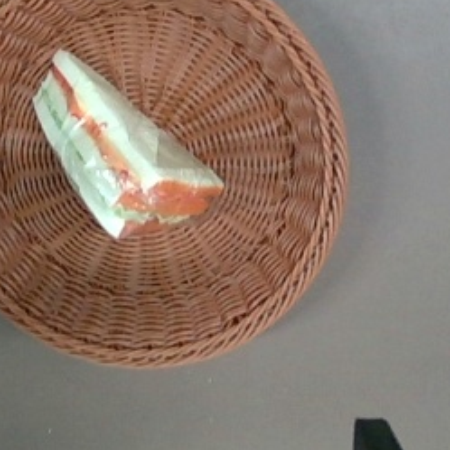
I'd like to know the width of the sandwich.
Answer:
0.071m
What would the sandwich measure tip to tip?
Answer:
0.143m
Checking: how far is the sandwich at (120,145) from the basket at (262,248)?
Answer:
0.134m
